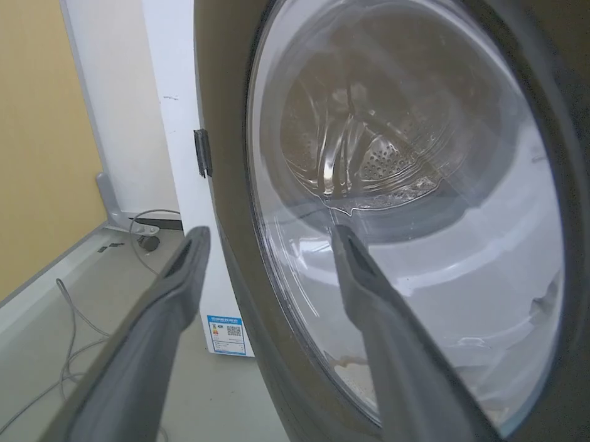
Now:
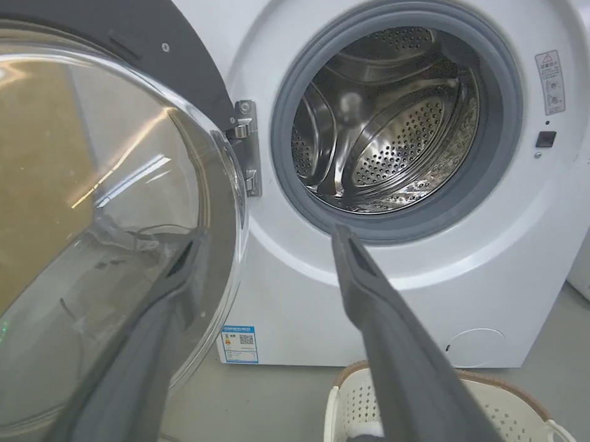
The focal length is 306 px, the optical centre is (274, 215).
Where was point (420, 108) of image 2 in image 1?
[430, 103]
